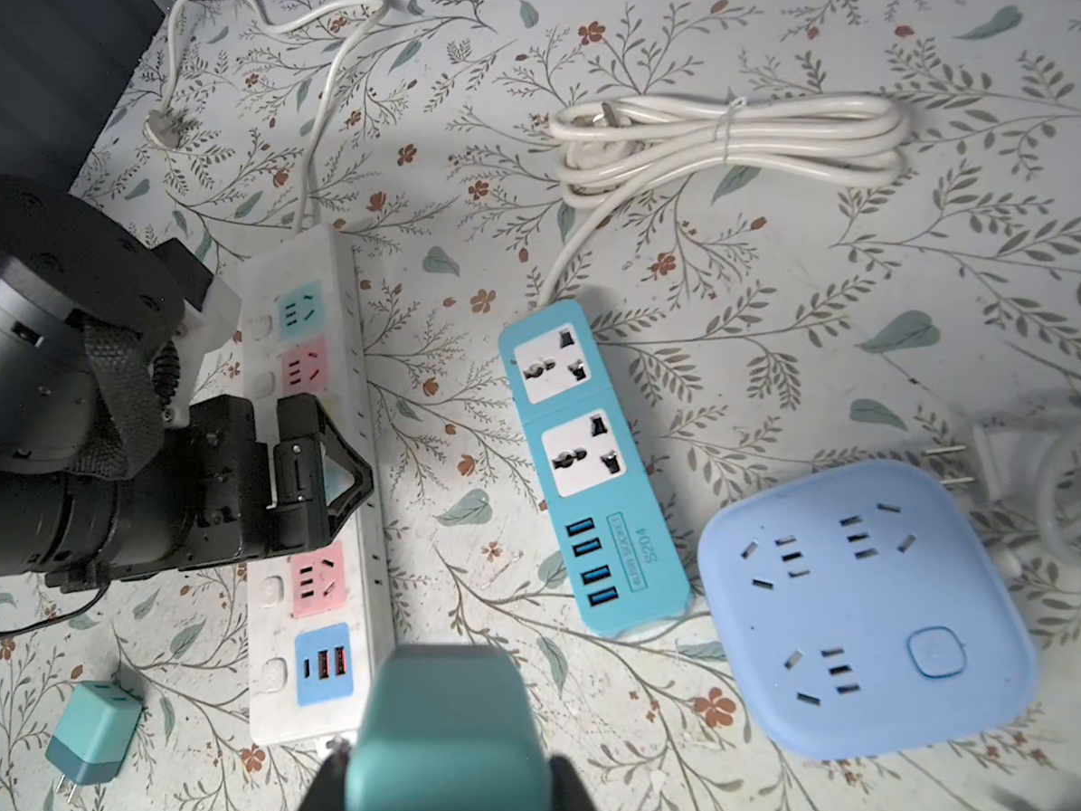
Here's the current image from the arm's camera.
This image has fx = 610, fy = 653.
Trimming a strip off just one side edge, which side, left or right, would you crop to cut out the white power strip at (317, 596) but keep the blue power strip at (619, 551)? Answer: left
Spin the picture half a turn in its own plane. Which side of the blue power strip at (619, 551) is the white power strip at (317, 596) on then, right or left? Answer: right
